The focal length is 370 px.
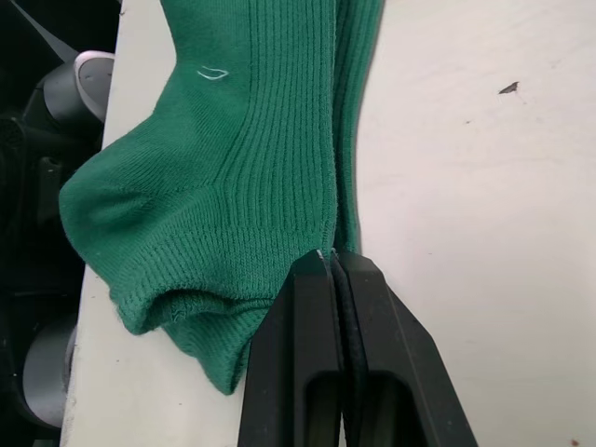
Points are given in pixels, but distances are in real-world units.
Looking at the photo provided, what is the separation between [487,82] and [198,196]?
0.11 metres

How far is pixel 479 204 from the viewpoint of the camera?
115 mm

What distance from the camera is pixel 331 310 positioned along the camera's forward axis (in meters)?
0.07

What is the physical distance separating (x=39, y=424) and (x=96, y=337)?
0.21 m

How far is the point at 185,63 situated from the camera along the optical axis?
15.2 centimetres

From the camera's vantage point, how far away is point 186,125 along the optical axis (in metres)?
0.14

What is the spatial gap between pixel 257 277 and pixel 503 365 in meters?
0.07

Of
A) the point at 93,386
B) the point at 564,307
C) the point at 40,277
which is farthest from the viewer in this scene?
the point at 40,277

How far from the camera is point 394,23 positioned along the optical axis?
13.8 cm

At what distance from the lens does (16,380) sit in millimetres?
260

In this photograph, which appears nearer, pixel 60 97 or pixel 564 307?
pixel 564 307

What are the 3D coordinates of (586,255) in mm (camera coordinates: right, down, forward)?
(85, 10, 105)

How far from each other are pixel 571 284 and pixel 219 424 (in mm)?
115

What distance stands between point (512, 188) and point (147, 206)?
4.67 inches

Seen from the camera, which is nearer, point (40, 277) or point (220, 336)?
point (220, 336)

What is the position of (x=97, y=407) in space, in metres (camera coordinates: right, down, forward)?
(-0.073, 0.068, 0.132)

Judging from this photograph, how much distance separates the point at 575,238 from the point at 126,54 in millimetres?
198

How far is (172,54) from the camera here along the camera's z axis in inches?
6.56

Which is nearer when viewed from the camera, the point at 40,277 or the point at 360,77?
the point at 360,77

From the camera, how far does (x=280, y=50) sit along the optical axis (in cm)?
13.4

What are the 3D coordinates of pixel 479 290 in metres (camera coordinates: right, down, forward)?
(0.055, 0.021, 0.108)

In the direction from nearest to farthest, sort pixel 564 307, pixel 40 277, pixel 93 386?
pixel 564 307, pixel 93 386, pixel 40 277

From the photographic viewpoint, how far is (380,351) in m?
0.06
